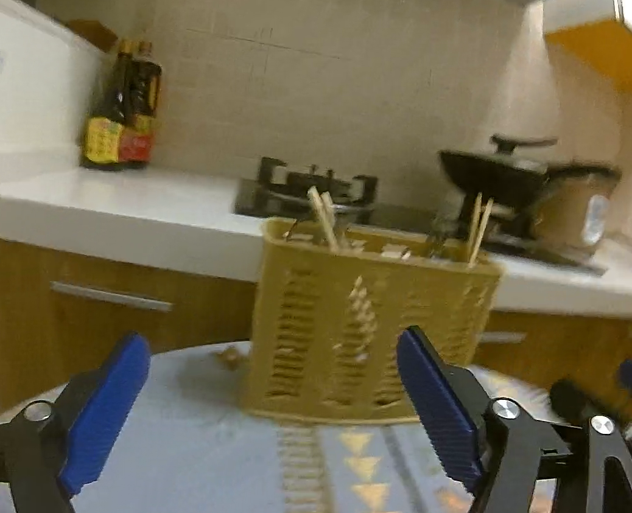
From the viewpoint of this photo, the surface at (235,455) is 22.9 cm away.
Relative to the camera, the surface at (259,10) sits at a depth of 79.7 cm.
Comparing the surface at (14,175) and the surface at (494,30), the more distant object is the surface at (494,30).
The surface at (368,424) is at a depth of 28.5 cm.
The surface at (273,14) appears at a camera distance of 80.7 cm.
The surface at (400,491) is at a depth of 21.8 cm.
